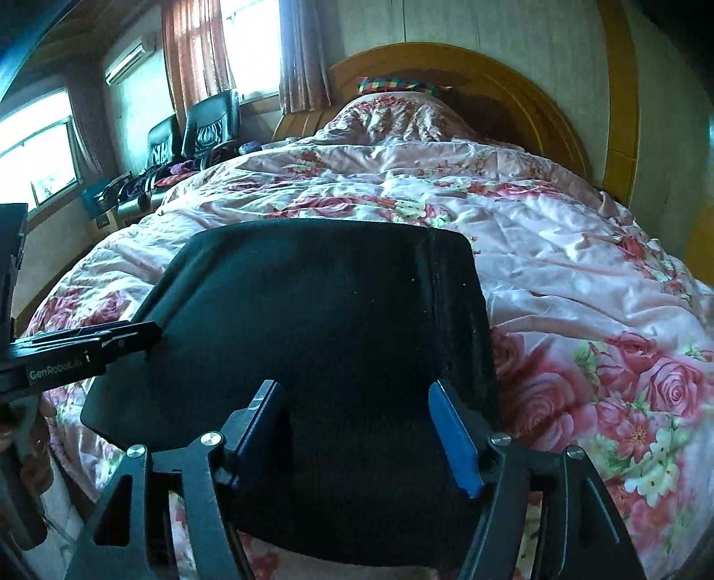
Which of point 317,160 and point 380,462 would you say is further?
point 317,160

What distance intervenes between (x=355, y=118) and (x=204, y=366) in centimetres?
140.0

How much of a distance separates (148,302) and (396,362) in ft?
0.719

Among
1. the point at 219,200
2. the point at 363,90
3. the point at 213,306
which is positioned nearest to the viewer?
the point at 213,306

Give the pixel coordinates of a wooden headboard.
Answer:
(491, 84)

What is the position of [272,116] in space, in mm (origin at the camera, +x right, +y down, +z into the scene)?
(-617, -1462, 1608)

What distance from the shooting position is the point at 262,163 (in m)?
0.619

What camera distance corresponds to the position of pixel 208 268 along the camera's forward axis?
0.200 m

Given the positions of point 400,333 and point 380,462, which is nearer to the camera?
point 380,462

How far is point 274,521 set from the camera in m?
0.094

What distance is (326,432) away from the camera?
121mm

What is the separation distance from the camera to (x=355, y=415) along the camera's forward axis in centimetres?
12.6

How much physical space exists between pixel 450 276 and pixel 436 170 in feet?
1.698

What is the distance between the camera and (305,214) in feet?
1.352

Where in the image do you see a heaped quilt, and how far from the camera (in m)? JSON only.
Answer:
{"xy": [396, 120], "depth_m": 1.080}

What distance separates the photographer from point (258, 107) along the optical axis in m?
1.577

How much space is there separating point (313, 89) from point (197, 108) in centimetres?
107.8

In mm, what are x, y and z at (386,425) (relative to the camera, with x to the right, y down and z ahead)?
(15, 54, 122)

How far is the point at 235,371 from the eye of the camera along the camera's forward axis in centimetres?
14.3
